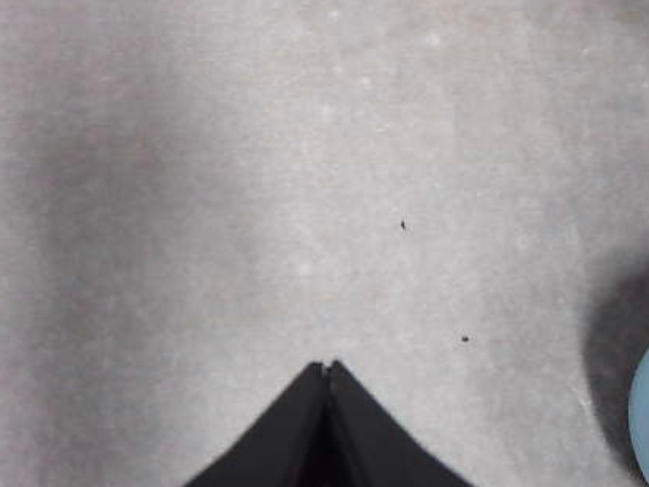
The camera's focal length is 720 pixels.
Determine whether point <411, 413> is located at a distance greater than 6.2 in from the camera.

yes

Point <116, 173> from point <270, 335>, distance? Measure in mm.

Around 97 mm, point to point.

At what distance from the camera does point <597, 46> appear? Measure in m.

Close to 0.408 m.

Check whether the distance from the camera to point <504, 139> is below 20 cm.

no

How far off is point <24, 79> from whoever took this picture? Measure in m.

The camera is 0.312 m from point <24, 79>.

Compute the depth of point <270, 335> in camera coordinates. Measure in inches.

Maybe 12.2 in.

